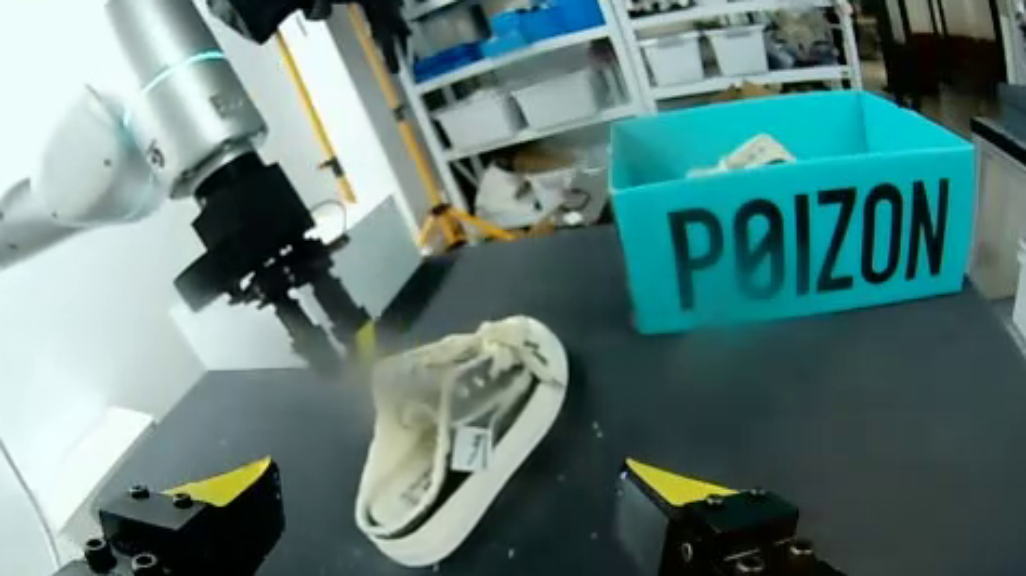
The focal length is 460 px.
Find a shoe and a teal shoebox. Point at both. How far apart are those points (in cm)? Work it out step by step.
Shoe: at (462, 414), depth: about 33.6 cm
Teal shoebox: at (797, 241), depth: about 31.8 cm
Offset in the image plane: about 32.7 cm
Depth offset = 33.6 - 31.8 = 1.8 cm
Straight-line distance = sqrt(offset in the image plane^2 + depth offset^2) = sqrt(32.7^2 + 1.8^2) = 32.7 cm
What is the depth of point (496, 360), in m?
0.355
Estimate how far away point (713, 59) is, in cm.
166.9
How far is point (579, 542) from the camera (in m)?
0.280
